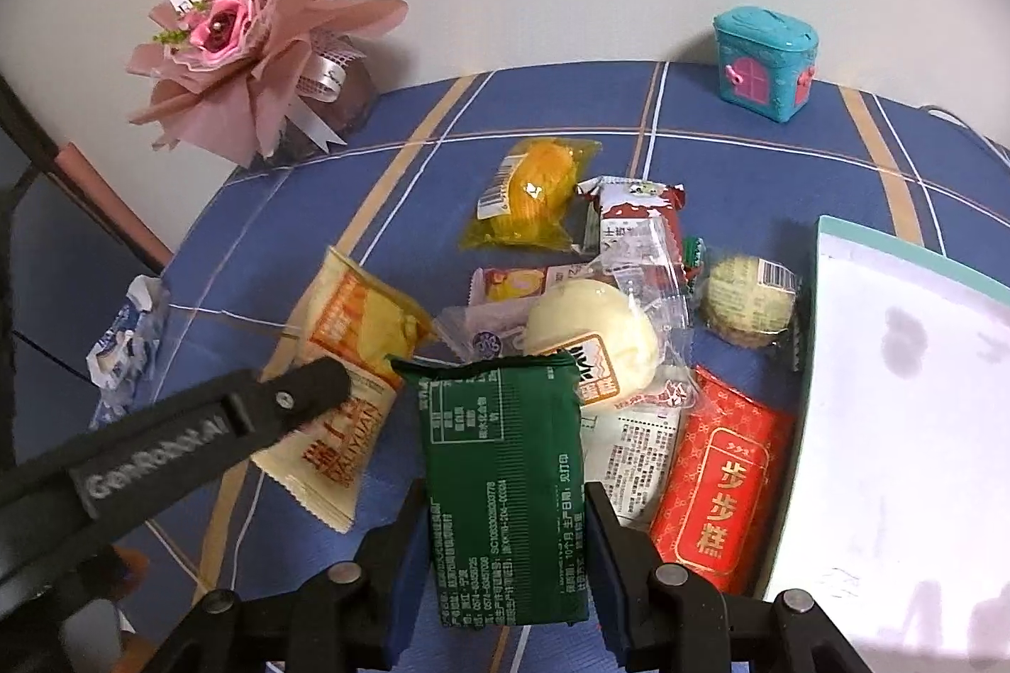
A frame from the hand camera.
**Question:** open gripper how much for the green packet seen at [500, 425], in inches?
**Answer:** approximately 1.5 in

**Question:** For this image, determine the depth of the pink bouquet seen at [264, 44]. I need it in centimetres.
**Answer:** approximately 27.2 cm

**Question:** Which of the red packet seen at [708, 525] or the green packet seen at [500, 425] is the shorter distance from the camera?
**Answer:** the green packet

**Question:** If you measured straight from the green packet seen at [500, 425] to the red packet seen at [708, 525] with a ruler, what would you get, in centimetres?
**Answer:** approximately 11.1 cm

